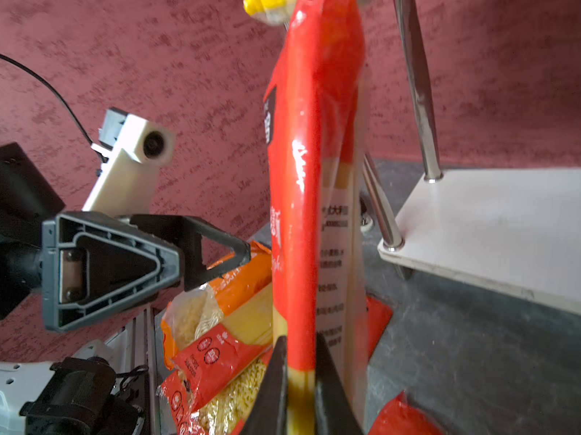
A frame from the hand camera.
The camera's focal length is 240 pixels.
whether point (135, 396) is farther from the viewer than point (143, 226)
(Y/N)

Y

What distance separates point (443, 219) from the camera? (in centimeters) Round it. Just the number.

35

Is point (250, 232) further away from the camera than point (116, 115)? (Y/N)

Y

how about point (177, 251), is it farther than 30 cm from the camera
(Y/N)

N

